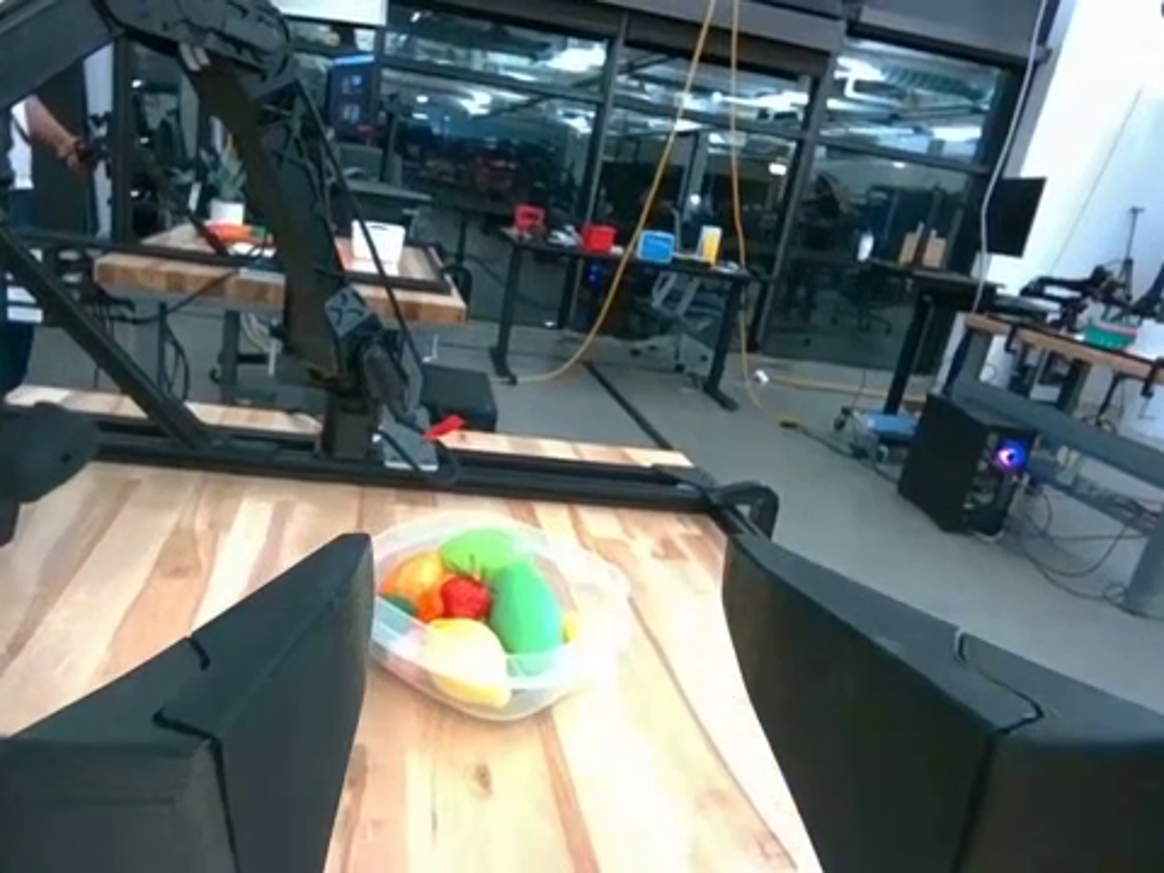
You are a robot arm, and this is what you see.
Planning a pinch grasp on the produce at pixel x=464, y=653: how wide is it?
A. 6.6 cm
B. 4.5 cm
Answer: B
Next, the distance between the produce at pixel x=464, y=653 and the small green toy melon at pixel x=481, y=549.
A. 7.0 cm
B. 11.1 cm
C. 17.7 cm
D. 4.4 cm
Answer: B
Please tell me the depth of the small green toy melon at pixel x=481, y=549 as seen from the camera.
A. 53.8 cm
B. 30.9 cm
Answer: A
